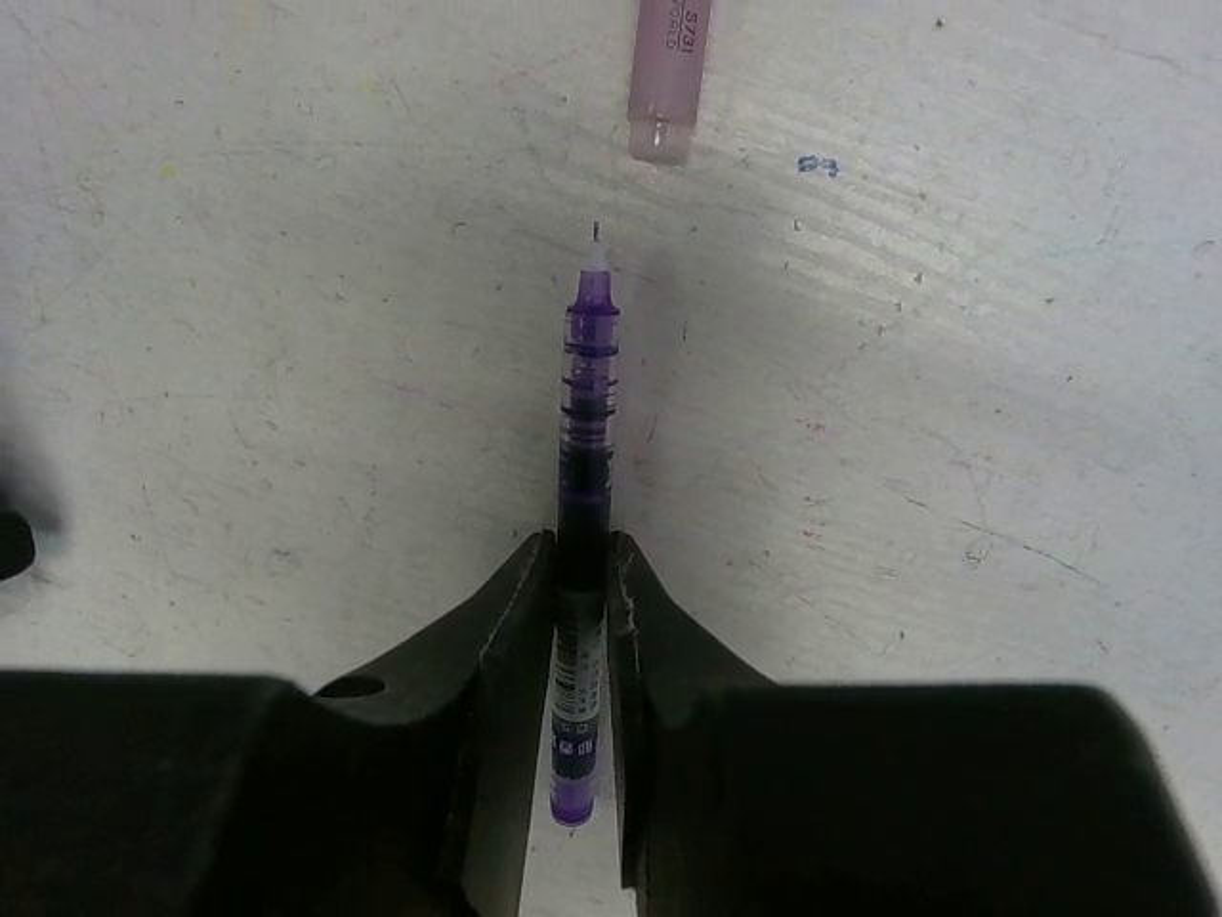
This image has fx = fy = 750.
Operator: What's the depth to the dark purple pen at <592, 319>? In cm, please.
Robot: 12.8 cm
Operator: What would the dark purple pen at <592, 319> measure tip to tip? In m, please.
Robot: 0.123 m
